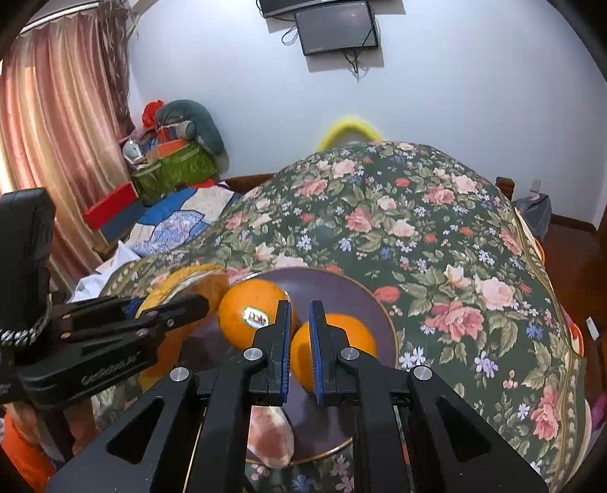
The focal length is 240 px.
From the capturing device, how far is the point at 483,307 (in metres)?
0.186

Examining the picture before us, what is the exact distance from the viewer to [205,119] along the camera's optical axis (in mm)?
1300

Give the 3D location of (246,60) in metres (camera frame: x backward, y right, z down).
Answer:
(-1.067, -0.333, -1.124)

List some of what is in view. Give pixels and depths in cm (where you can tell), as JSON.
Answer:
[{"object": "curtain", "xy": [56, 132]}, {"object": "dark purple plate", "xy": [326, 282], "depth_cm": 23.3}, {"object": "floral bedspread", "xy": [437, 227], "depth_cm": 31.3}]

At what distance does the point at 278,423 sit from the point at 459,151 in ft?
4.745

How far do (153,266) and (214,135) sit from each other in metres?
1.349

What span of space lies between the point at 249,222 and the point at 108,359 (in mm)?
390

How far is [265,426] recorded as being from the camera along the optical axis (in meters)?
0.119

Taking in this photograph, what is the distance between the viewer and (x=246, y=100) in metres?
1.247

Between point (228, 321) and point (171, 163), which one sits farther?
point (171, 163)

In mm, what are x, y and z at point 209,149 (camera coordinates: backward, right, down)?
(-1425, -632, -667)

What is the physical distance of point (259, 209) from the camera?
1.561 ft

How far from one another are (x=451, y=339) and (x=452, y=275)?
0.100m

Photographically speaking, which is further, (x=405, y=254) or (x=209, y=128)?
(x=209, y=128)

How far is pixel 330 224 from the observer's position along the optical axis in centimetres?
36.2

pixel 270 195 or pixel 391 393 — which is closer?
pixel 391 393

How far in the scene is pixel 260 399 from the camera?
68 mm

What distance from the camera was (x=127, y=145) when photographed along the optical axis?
129.7 cm
